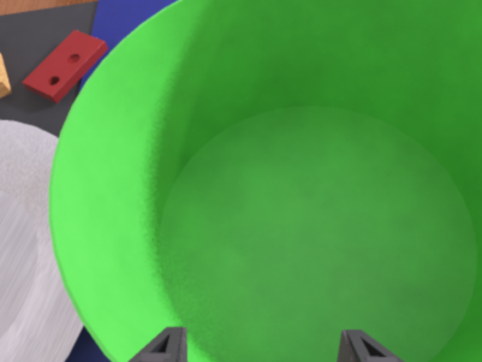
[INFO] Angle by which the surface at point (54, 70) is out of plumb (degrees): 89 degrees
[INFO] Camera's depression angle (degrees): 60 degrees
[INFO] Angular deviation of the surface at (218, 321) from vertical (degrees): 90 degrees
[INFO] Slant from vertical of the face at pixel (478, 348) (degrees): 16 degrees
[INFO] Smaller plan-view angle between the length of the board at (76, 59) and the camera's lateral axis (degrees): 60 degrees
